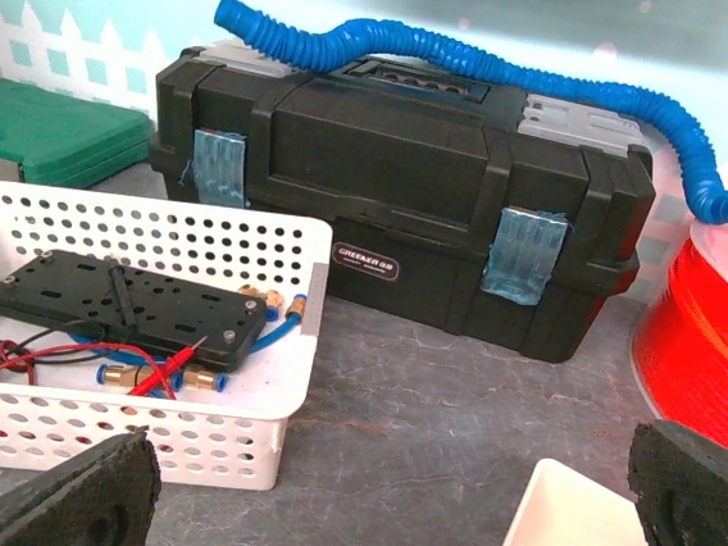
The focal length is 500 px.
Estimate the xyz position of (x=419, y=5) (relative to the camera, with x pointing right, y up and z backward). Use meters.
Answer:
(0.056, 0.267, -0.498)

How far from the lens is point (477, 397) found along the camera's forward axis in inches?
15.07

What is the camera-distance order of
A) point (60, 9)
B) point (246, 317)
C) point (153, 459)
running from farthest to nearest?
point (60, 9) > point (246, 317) > point (153, 459)

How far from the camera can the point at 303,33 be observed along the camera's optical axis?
39.2 centimetres

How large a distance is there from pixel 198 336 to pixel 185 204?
0.113 meters

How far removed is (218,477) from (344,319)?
184 mm

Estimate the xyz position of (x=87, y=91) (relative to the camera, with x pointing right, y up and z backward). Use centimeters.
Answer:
(-36.7, 24.1, -66.8)

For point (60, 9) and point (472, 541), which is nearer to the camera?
point (472, 541)

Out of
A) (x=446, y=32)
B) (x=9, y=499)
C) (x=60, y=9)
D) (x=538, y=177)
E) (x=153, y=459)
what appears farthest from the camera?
(x=60, y=9)

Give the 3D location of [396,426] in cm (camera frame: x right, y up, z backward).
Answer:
(2.3, -10.9, -35.2)

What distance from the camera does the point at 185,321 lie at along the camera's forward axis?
14.67 inches

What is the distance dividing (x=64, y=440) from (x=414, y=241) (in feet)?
0.854

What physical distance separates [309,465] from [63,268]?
0.850 feet

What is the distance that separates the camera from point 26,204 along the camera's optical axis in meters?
0.410

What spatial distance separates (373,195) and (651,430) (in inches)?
12.33

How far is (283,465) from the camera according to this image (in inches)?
12.44

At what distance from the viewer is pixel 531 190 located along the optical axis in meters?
0.347

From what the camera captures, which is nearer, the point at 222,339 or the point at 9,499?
the point at 9,499

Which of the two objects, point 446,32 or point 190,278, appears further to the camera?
point 446,32

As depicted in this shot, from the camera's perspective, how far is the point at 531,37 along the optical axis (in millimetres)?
479

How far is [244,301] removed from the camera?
1.311 feet

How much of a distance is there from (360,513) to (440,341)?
0.174 meters

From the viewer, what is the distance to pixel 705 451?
0.075m
